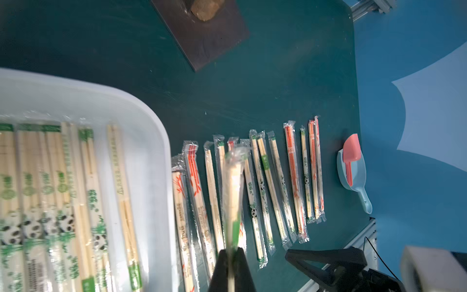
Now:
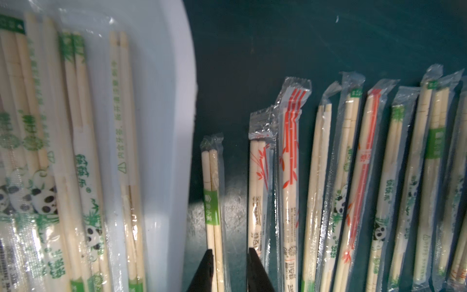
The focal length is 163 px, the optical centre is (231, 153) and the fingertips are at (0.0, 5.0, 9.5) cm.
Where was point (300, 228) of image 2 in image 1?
[209, 218]
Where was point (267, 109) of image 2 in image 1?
[177, 156]
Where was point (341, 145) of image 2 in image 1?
[220, 168]
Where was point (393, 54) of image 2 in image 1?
[234, 125]
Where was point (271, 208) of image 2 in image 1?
[189, 209]
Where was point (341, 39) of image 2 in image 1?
[209, 121]
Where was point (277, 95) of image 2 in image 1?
[181, 148]
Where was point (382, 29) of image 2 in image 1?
[227, 116]
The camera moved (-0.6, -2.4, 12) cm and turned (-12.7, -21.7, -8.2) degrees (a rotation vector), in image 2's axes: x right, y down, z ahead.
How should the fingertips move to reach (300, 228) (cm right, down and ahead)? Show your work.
Same point in image 1: (209, 218)
Lens distortion: small
Corrected for the turn = (209, 218) rotated by (12.7, 21.7, 8.2) degrees = (265, 180)
Parallax in y = 180 - 228 = -48 px
Pixels from centre = 180 - 153 = 27 px
Depth = (focal length * move down - pixels from centre * move ahead) / parallax = (163 * (-2.4) - 27 * 12) / (-48) = (-391.2 - 324) / (-48) = -715.2 / (-48) = 14.9 cm
Right of the camera ~ 6.4 cm
Down from the camera ~ 6.5 cm
From the fingertips = (right, down, depth) - fingertips = (6.4, 6.5, 14.9) - (0.0, 5.0, 9.5) = (6.4, 1.5, 5.4) cm
Between the fingers? no
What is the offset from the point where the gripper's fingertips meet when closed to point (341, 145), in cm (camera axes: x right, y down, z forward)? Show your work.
Same point in image 1: (220, 168)
Lens distortion: small
Corrected for the turn = (220, 168) rotated by (12.7, 21.7, 8.2) degrees = (284, 134)
Parallax in x = 284 - 341 = -57 px
Pixels from centre = 284 - 231 = 53 px
Depth = (focal length * move right - pixels from centre * move ahead) / parallax = (163 * (-0.6) - 53 * 12) / (-57) = (-97.8 - 636) / (-57) = -733.8 / (-57) = 12.9 cm
Right of the camera = (x - centre x) * depth / focal length = (341 - 231) * 12.9 / 163 = 8.7 cm
Down from the camera = (y - centre y) * depth / focal length = (145 - 153) * 12.9 / 163 = -0.6 cm
From the fingertips = (right, down, depth) - fingertips = (8.7, -0.6, 12.9) - (0.0, 5.0, 9.5) = (8.7, -5.6, 3.4) cm
Between the fingers? no
